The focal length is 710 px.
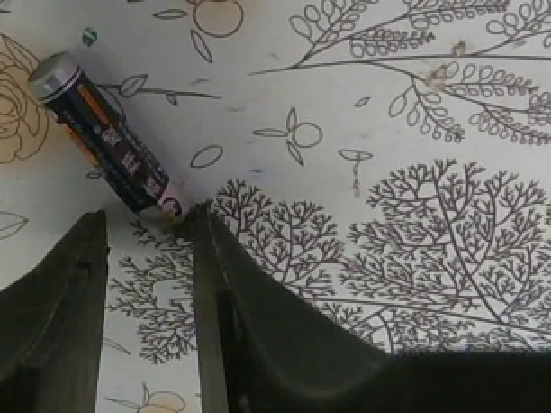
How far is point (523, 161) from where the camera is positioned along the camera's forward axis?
0.148m

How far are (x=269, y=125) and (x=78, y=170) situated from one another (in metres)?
0.040

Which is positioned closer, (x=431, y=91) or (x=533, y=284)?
(x=431, y=91)

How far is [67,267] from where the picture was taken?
10.6 centimetres

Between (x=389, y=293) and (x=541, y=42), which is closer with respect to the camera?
(x=541, y=42)

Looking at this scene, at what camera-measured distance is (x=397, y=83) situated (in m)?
0.134

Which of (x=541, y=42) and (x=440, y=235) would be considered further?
(x=440, y=235)

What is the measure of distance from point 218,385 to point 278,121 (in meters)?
0.058

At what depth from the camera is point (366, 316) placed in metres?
0.172

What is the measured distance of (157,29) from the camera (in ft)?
0.404

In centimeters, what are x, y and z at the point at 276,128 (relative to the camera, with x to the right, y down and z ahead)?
(0.0, -1.5, 13.8)

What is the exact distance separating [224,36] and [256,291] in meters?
0.049

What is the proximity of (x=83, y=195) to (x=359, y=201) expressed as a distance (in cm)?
5.7

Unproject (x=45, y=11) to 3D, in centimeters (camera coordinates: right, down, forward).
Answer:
(-4.0, -3.4, 11.9)

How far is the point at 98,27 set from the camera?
0.121 m

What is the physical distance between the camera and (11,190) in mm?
142

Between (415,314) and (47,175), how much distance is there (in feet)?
0.294

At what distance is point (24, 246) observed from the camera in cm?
15.1

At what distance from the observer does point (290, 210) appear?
0.495 ft

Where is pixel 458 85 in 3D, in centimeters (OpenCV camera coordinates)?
(3.3, -2.3, 13.6)

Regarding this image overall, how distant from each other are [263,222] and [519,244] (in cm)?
5.5
